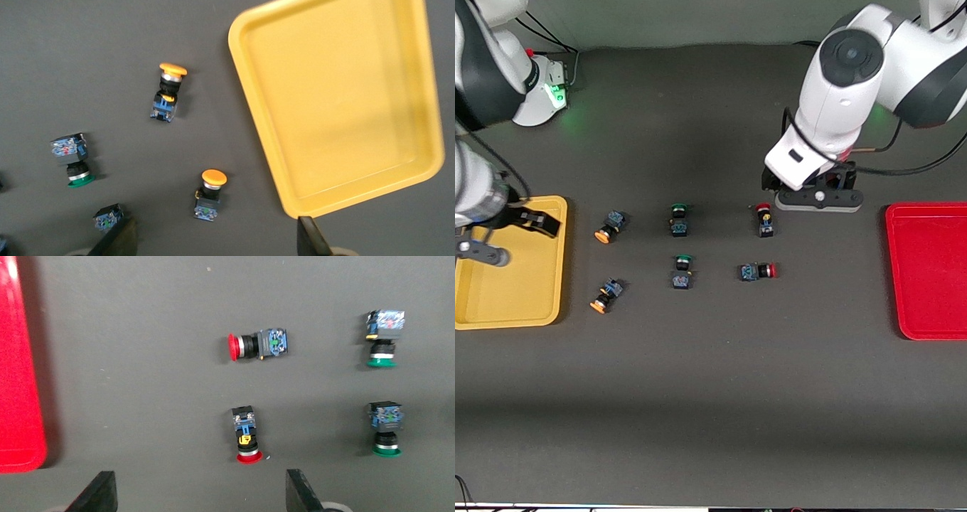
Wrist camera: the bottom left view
need to line up on the red tray at pixel column 4, row 362, how much each way

About 30.4 cm to the left and 6.5 cm up.

How far to go forward till I'm level with the red tray at pixel column 4, row 362?

About 25.9 cm, forward only.

